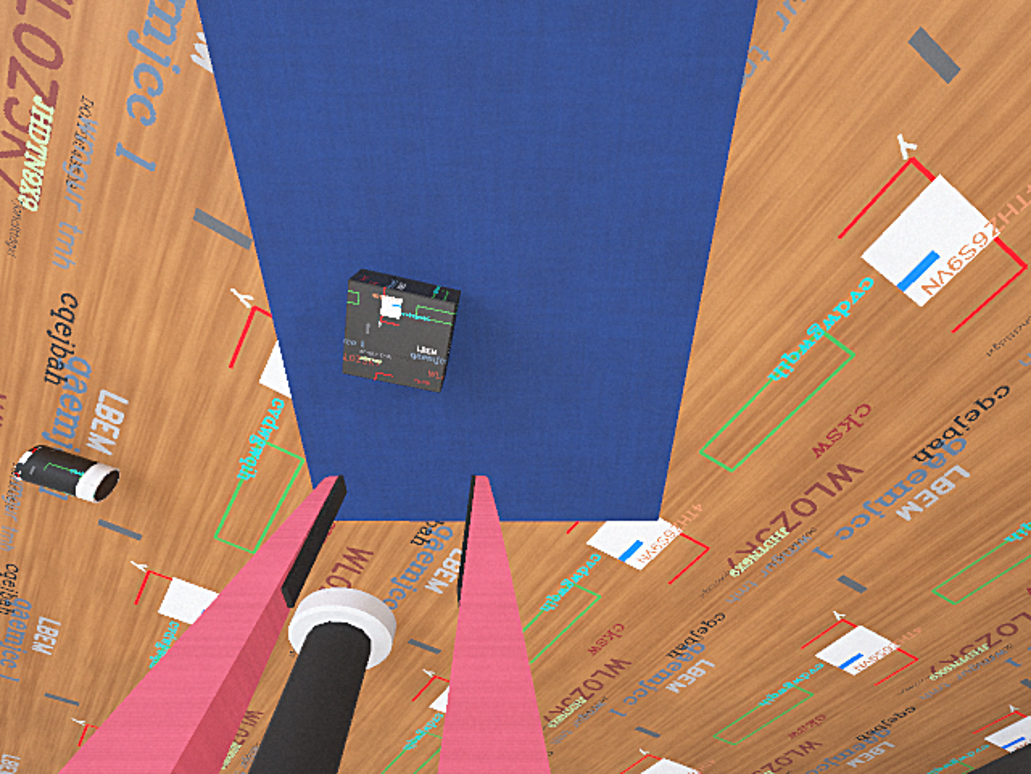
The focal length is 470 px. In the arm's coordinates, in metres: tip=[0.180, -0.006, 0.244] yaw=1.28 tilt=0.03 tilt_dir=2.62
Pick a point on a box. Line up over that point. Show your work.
Box: at (398, 329)
Going straight down, the gripper lands at: (465, 301)
Error right in the picture: about -0.036 m
Error up in the picture: about -0.008 m
Picture right, in the arm's axes = (cos(yaw), sin(yaw)) = (cos(1.28), sin(1.28)) = (0.287, 0.958)
Picture up, in the arm's axes = (-sin(yaw), cos(yaw)) = (-0.958, 0.287)
Move = error right * picture right + error up * picture up = -0.036 * (0.287, 0.958) + (-0.008) * (-0.958, 0.287) = (-0.003, -0.037) m
New position = tip + move = (0.180, -0.006) + (-0.003, -0.037) = (0.177, -0.043) m
Length of the move = sqrt((-0.003)^2 + (-0.037)^2) = 0.037 m
Lined up to begin with (within 0.02 m)? 0.037 >= 0.02, so no
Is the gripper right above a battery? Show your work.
Battery: at (66, 473)
Going straight down, the gripper lands at: (465, 301)
Error right in the picture: about -0.280 m
Error up in the picture: about -0.114 m
Picture right, in the arm's axes = (cos(yaw), sin(yaw)) = (cos(1.28), sin(1.28)) = (0.287, 0.958)
Picture up, in the arm's axes = (-sin(yaw), cos(yaw)) = (-0.958, 0.287)
Move = error right * picture right + error up * picture up = -0.280 * (0.287, 0.958) + (-0.114) * (-0.958, 0.287) = (0.029, -0.301) m
New position = tip + move = (0.180, -0.006) + (0.029, -0.301) = (0.209, -0.307) m
Length of the move = sqrt(0.029^2 + (-0.301)^2) = 0.302 m
Lined up (within 0.02 m)? 0.302 >= 0.02, so no
